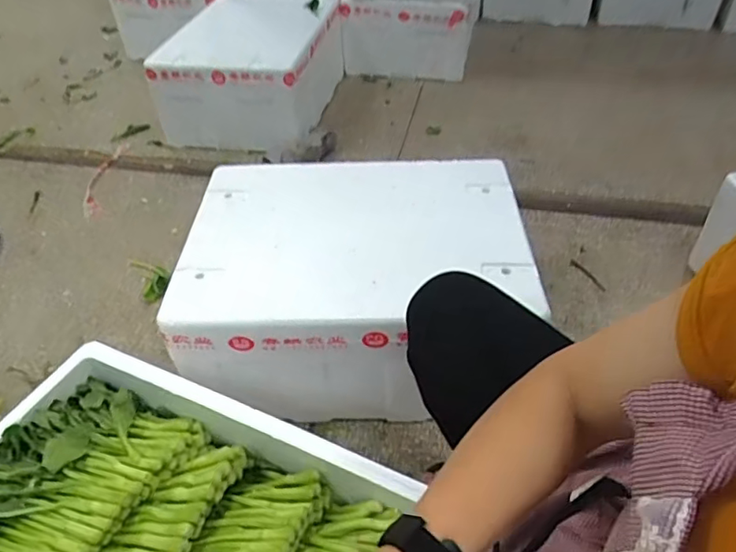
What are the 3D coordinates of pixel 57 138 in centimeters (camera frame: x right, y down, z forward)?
(-103.6, -46.0, 186.7)

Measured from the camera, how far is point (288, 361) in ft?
2.822

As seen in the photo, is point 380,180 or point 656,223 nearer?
point 380,180

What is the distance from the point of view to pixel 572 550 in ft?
1.512

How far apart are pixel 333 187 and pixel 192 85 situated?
77.4cm

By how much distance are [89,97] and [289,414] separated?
1.636 meters

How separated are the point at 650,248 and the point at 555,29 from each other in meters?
1.240

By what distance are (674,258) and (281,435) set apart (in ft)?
3.144

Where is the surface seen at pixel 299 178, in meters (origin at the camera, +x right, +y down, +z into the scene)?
(-0.129, -0.185, 1.060)

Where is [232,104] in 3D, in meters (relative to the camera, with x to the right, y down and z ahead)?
(-0.398, -0.501, 1.635)

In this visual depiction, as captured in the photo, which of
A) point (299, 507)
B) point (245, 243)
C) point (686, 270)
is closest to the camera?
point (299, 507)

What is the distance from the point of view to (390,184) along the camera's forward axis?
3.436 feet

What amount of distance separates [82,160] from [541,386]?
65.39 inches

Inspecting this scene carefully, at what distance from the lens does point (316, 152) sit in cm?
159.1

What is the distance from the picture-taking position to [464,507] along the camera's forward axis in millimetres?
360

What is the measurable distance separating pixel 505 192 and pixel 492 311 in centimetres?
44.7

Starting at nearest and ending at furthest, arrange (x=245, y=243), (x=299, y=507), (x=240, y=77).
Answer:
(x=299, y=507), (x=245, y=243), (x=240, y=77)

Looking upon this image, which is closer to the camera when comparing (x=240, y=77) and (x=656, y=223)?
(x=656, y=223)

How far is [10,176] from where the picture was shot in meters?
1.624

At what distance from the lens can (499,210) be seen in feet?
3.315

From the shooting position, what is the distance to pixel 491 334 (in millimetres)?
622

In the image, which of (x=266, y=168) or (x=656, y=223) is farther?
(x=656, y=223)

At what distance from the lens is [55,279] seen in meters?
1.288
